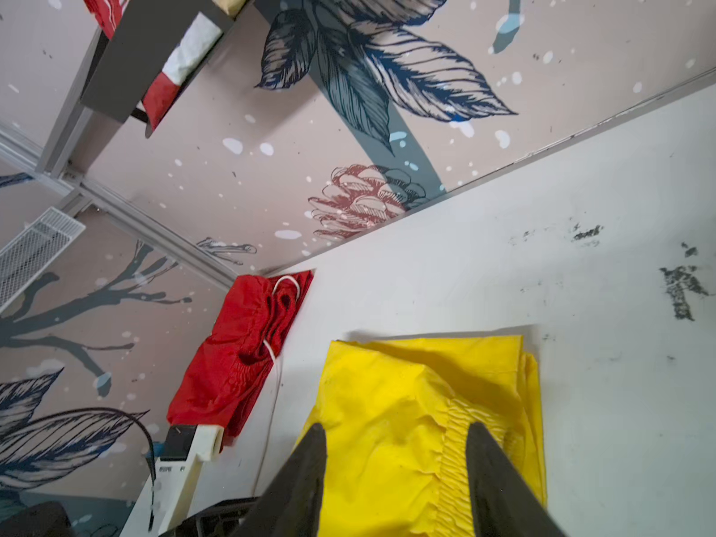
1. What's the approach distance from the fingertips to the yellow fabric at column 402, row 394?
Roughly 16.2 cm.
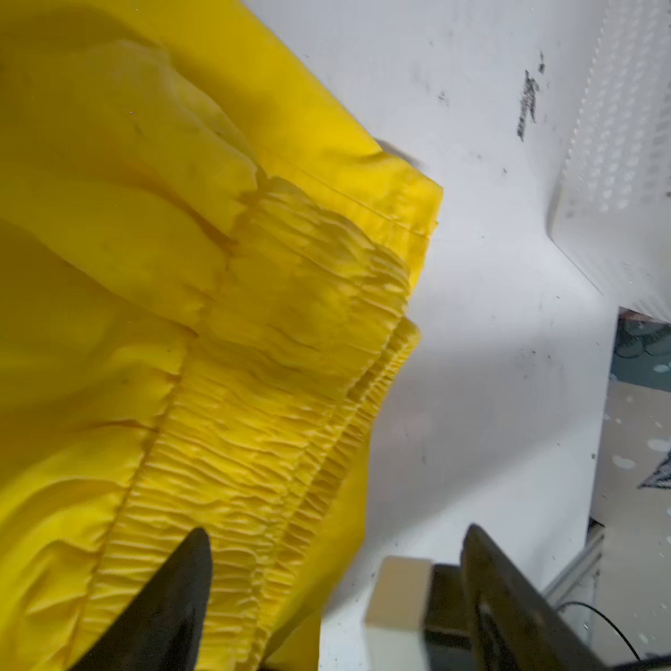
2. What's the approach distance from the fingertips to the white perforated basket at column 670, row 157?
Roughly 21.4 cm.
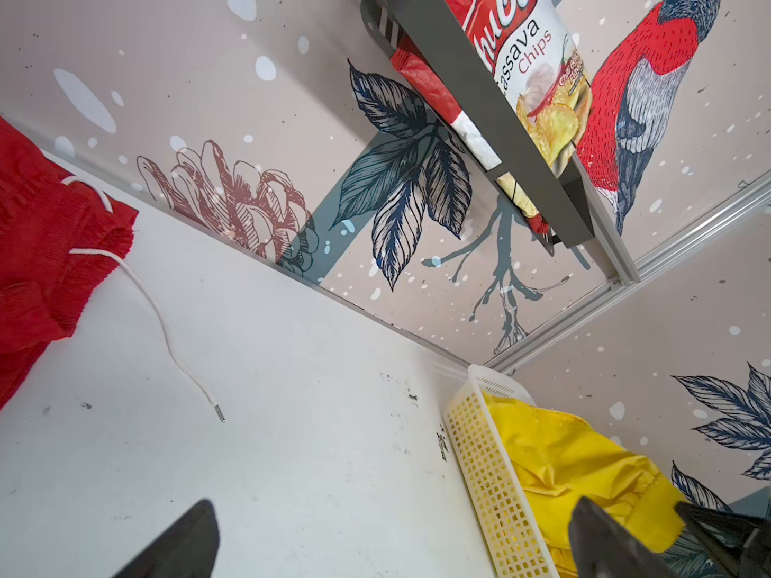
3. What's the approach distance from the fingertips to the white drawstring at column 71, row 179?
Roughly 30.0 cm.
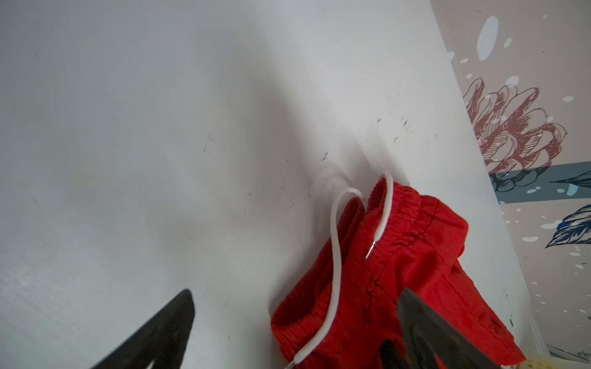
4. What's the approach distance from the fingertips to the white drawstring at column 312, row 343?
Roughly 2.3 cm.
